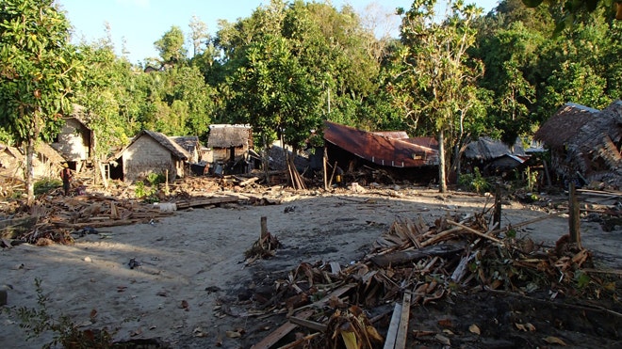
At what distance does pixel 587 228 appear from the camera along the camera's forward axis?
11.4m

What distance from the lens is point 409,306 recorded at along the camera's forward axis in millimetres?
5238

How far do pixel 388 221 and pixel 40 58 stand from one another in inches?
467

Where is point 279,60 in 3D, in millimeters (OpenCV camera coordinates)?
(-1538, -5554, 21750)

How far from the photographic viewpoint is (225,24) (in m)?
54.2

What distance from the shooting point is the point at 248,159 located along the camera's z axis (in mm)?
35719

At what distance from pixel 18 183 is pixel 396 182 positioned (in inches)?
754

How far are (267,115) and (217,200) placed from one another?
603 cm

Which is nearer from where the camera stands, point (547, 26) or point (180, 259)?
point (180, 259)

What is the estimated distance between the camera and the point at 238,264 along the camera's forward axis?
29.5 feet

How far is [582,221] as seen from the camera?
1244 centimetres

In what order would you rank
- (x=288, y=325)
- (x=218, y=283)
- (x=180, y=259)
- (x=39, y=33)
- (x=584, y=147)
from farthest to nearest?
(x=584, y=147), (x=39, y=33), (x=180, y=259), (x=218, y=283), (x=288, y=325)

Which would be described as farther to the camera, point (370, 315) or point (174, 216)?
point (174, 216)

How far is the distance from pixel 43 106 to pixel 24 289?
8.85 metres

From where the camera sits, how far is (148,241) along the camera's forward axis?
37.9 feet

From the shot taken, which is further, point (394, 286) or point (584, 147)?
point (584, 147)

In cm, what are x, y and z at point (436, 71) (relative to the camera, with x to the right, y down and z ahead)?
(525, -429, 1864)

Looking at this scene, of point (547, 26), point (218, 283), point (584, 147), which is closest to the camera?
point (218, 283)

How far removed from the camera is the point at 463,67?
1881 centimetres

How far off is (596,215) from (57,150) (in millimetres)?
29960

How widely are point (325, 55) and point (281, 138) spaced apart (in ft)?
58.4

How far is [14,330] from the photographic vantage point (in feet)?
19.5

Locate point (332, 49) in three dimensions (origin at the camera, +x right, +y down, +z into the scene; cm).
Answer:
(187, -1103, 3931)
